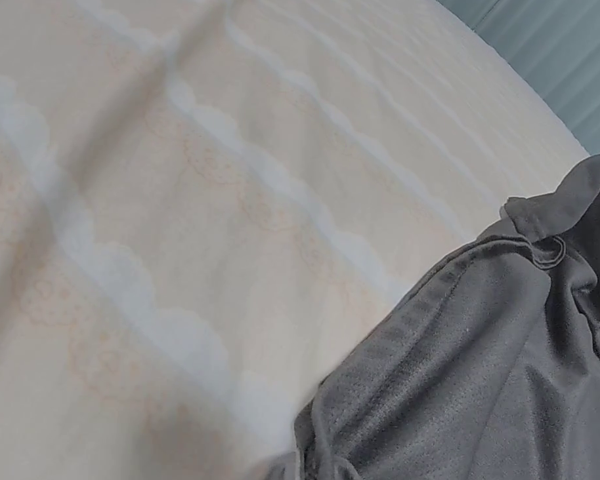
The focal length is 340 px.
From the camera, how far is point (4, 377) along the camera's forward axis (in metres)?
0.062

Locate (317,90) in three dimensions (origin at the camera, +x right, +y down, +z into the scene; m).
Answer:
(0.010, -0.091, 0.202)

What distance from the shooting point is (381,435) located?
3.67 inches

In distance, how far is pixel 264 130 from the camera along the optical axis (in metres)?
0.157

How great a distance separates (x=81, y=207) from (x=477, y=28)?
1.670 metres

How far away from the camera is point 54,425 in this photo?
0.063 metres

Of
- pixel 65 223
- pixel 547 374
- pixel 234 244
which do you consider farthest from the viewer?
pixel 547 374

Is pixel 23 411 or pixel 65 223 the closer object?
pixel 23 411

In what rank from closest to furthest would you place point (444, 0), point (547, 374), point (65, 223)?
point (65, 223), point (547, 374), point (444, 0)

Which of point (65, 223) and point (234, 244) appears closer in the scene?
point (65, 223)

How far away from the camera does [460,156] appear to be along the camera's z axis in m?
0.250

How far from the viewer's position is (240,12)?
22.0 cm

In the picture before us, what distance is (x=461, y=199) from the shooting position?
21.2cm

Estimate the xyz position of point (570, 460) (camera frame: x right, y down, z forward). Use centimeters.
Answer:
(12.8, 9.9, 11.0)

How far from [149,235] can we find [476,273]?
0.488 ft

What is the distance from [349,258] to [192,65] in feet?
0.402

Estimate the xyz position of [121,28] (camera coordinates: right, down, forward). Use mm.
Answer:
(-92, -112, 152)

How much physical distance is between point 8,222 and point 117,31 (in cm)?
12.3

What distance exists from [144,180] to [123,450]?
0.085 m

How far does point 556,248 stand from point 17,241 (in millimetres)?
309

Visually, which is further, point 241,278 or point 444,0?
point 444,0

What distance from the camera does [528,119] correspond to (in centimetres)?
53.5

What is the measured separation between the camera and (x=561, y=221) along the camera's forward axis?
204mm
